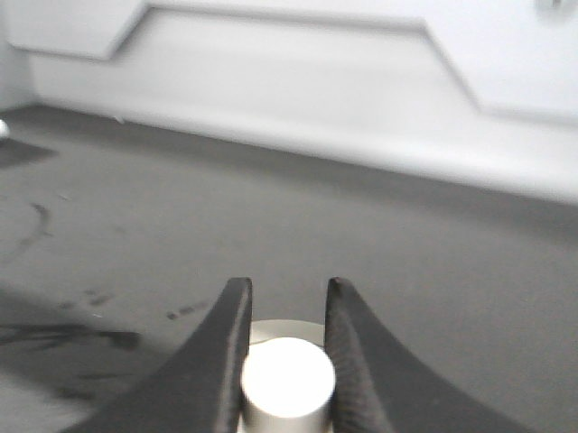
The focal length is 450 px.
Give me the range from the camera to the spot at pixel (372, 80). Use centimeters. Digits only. 74.5
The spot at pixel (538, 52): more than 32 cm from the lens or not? Yes
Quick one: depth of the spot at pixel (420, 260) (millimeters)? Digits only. 502
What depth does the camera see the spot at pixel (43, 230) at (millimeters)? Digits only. 510
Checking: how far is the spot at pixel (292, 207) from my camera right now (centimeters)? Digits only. 61.5
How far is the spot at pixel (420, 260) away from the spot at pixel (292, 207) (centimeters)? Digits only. 19.0
